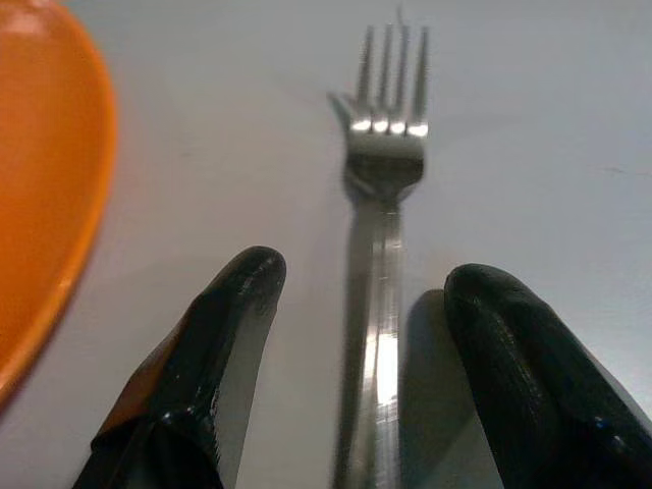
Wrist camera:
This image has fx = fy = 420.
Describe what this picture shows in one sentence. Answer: A silver fork lies on a pale surface between two black gripper fingers, with part of an orange, round-edged item at the left.
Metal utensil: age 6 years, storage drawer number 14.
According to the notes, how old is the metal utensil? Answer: 6 years
What distance separates the surface at (203, 472) from the fork at pixel (386, 205)? Answer: The distance is about 8.2 cm.
From the viewpoint of this shot, is the fork at pixel (386, 205) under 6.6 cm away? (yes/no) Answer: no
For this image, is the surface at (189, 210) less than 6 cm away from the camera? (yes/no) Answer: no
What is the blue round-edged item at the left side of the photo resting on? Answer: The round-edged item at the left is orange, not blue, and it rests on a pale, greyish surface.
Camera distance of the surface at (475, 205)? Answer: About 12.0 cm.
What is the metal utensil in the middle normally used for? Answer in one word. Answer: Eating
